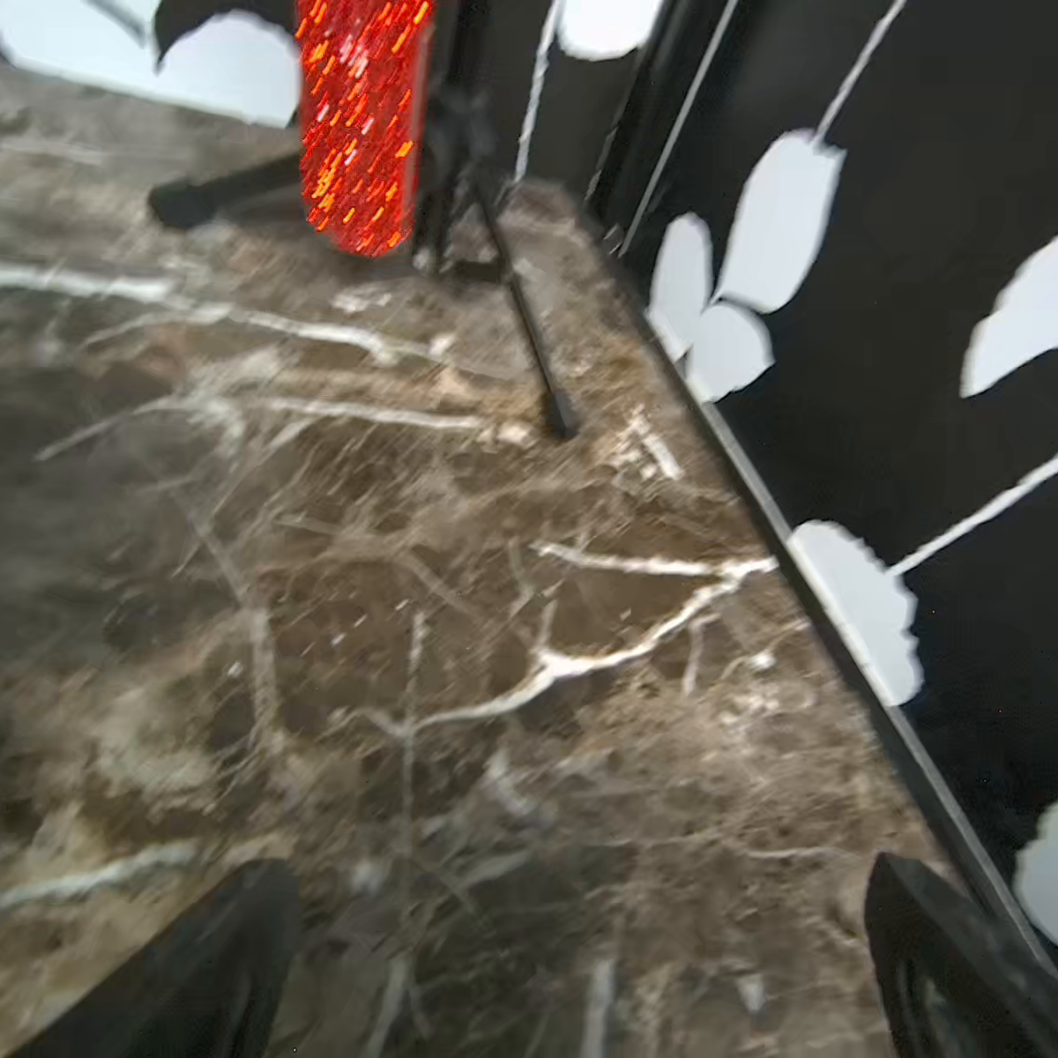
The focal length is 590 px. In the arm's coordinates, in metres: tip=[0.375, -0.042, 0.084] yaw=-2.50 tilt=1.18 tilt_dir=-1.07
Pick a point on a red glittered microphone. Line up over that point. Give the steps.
Red glittered microphone: pixel (361, 38)
Going straight down, the gripper lands at: (479, 951)
Offset right in the picture: about -0.080 m
Offset up in the picture: about 0.188 m
Picture right, in the arm's axes = (cos(yaw), sin(yaw)) = (cos(-2.50), sin(-2.50)) = (-0.801, -0.598)
Picture up, in the arm's axes = (-sin(yaw), cos(yaw)) = (0.598, -0.801)
Move = offset right * picture right + offset up * picture up = -0.080 * (-0.801, -0.598) + 0.188 * (0.598, -0.801) = (0.177, -0.103) m
Goal = tip + move = (0.375, -0.042) + (0.177, -0.103) = (0.552, -0.145) m
Distance to move = sqrt(0.177^2 + (-0.103)^2) = 0.205 m
Lined up already (within 0.02 m)? 0.205 >= 0.02, so no
